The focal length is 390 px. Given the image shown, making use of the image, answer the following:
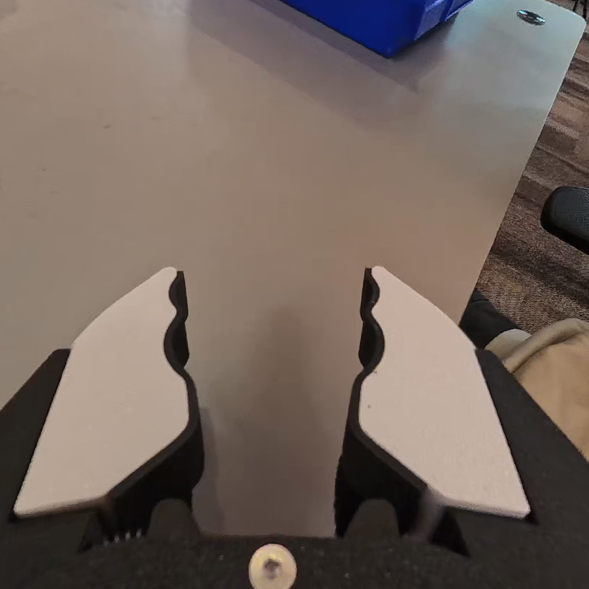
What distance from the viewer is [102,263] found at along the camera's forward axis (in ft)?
0.69

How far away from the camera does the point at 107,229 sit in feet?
0.73

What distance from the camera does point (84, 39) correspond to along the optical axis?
0.32 metres

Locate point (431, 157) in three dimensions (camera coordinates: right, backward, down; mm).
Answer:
(107, -314, -108)

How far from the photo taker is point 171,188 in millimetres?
249

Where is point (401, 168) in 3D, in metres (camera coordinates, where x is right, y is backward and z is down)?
(0.081, -0.301, -0.096)

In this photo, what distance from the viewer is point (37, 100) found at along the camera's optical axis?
0.878 feet

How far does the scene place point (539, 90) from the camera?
40.3cm

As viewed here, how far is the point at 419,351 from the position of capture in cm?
9.1

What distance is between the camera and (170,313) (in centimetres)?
10.0

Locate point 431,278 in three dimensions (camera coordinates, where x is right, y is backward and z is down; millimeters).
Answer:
(85, -249, -11)
